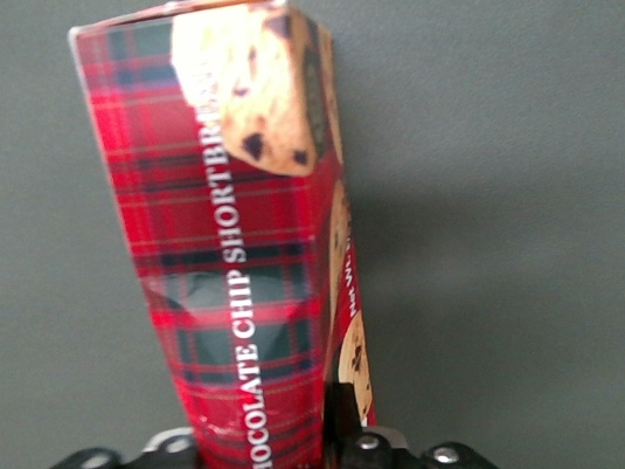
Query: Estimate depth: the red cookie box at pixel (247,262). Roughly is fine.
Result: Looking through the camera, the red cookie box at pixel (247,262) is about 9cm away.
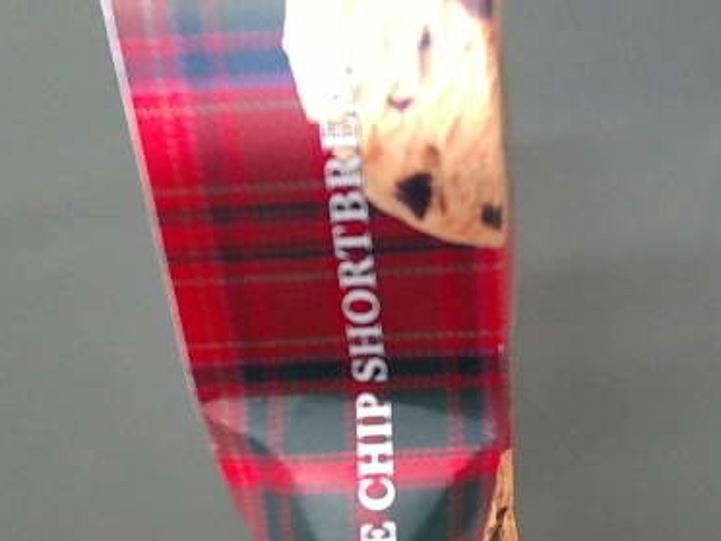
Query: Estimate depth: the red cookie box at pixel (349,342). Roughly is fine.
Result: Looking through the camera, the red cookie box at pixel (349,342) is about 9cm away.
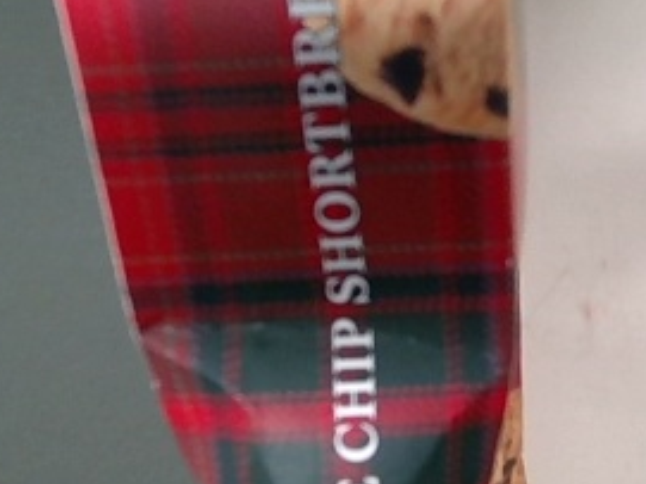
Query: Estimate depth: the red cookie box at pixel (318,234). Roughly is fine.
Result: Looking through the camera, the red cookie box at pixel (318,234) is about 9cm away.
